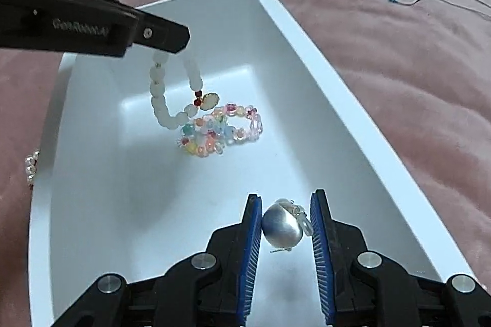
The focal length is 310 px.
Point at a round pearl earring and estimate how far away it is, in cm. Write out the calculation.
Pixel: (283, 226)
Opposite edges: (271, 205), (299, 243)
Apparent size = sqrt((299 - 271)**2 + (243 - 205)**2) = 47 px
Actual size ~ 1.8 cm
Depth = focal length * actual size / apparent size = 310 * 1.8 / 47 = 11.9 cm
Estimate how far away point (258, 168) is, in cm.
25.0
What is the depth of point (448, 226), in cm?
19.9
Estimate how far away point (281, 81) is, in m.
0.238
